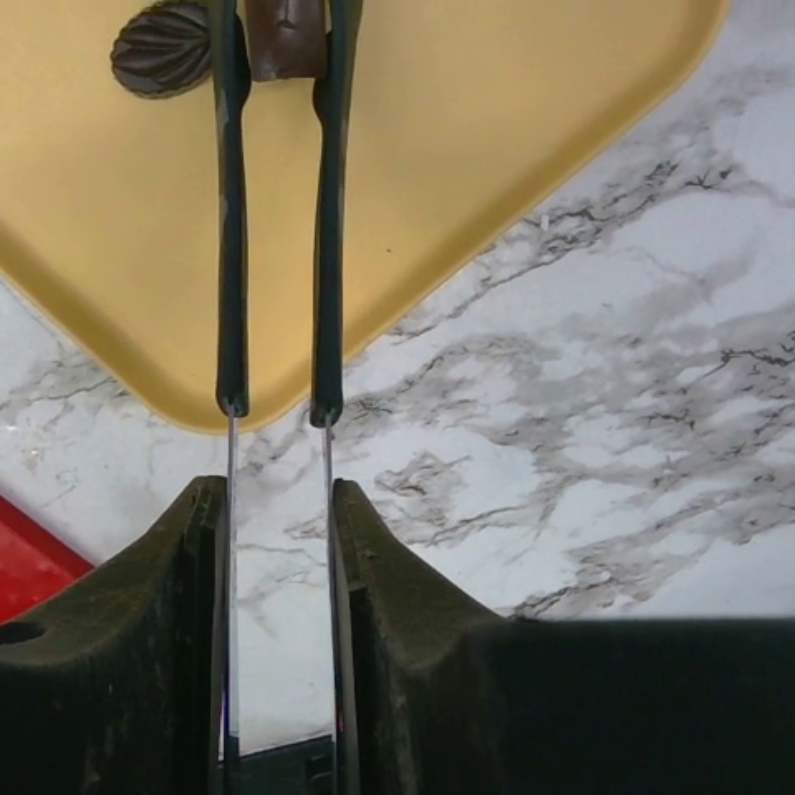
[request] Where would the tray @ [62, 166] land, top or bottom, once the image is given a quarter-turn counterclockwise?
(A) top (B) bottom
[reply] (B) bottom
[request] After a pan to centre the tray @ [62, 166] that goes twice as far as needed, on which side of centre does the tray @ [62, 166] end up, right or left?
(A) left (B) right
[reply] (B) right
